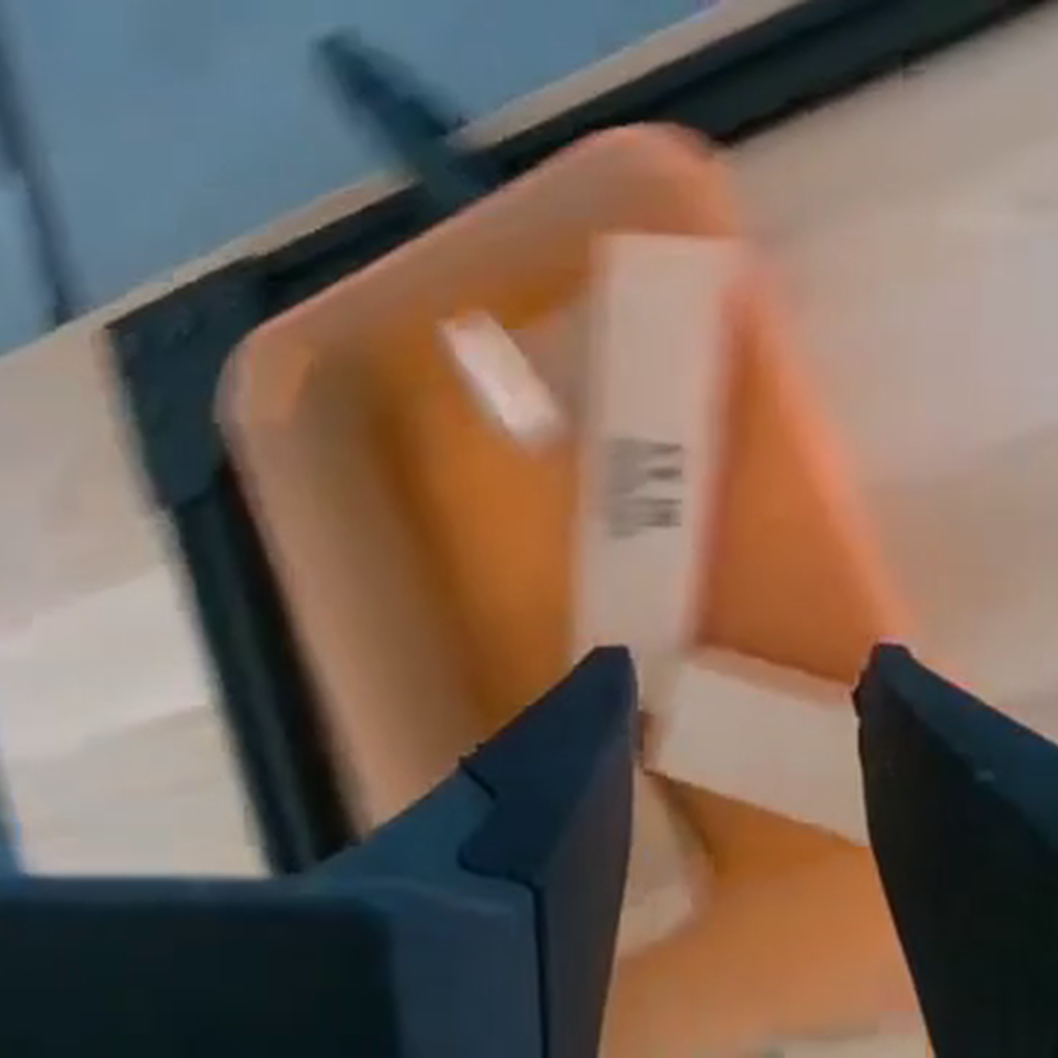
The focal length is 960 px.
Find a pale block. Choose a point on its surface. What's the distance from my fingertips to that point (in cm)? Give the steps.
Where the fingertips would meet: pixel (740, 706), depth ≈ 11.0 cm
Pale block: pixel (756, 724), depth ≈ 21.3 cm
Ahead = object depth - fingertip depth = 21.3 - 11.0 = 10.3 cm
Right of the fingertips ≈ 1.3 cm
Down from the fingertips ≈ 2.2 cm
Distance = sqrt(ahead^2 + right^2 + down^2) = sqrt(10.3^2 + 1.3^2 + 2.2^2) = 10.6 cm
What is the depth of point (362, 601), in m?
0.254
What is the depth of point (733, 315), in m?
0.216
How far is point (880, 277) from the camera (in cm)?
25.5
